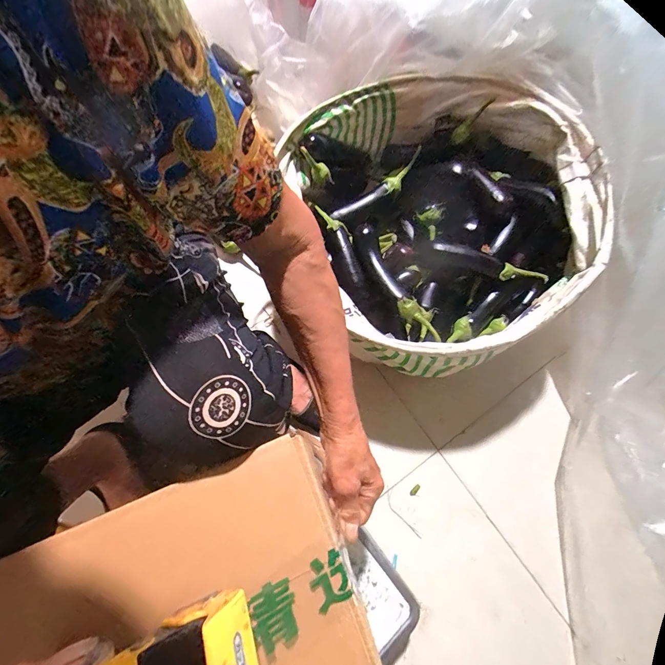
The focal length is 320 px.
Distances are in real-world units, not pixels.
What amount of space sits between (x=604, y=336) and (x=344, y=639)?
68.4 centimetres

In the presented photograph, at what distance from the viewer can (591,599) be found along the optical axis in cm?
53.7

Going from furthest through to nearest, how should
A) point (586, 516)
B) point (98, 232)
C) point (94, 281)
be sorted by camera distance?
point (586, 516), point (94, 281), point (98, 232)

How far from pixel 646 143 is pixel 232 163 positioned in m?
0.616

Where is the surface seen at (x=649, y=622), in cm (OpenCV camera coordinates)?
(51.9, 47.5, 52.2)

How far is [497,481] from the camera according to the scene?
600 mm

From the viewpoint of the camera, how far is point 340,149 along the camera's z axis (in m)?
0.703

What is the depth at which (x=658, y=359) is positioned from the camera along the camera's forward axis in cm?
61.4

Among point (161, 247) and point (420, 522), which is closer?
point (161, 247)

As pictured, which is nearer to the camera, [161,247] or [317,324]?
[161,247]

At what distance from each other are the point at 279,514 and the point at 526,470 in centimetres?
55.8

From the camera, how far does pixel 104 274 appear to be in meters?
0.263

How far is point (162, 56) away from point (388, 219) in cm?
68.5

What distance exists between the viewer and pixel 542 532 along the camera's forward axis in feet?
1.866

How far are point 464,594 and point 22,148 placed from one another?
761mm

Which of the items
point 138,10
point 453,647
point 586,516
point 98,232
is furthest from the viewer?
point 586,516

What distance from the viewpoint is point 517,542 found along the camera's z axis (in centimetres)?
56.6

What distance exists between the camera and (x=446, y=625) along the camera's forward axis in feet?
1.723

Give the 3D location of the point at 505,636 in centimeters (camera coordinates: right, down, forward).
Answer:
(28.4, 49.7, 52.1)

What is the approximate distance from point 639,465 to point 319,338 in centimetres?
67.7

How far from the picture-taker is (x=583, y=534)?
1.855 feet

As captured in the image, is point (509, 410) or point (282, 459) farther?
point (509, 410)

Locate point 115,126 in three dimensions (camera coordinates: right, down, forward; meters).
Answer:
(-0.119, -0.113, 0.174)
